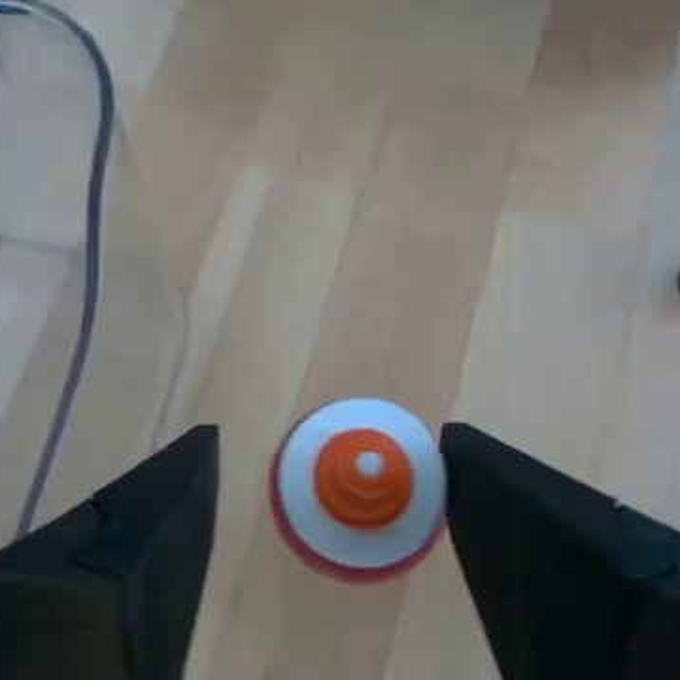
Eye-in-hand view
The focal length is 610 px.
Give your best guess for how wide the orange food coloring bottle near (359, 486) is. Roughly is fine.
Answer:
3 cm
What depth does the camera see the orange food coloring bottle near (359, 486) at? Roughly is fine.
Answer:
9 cm
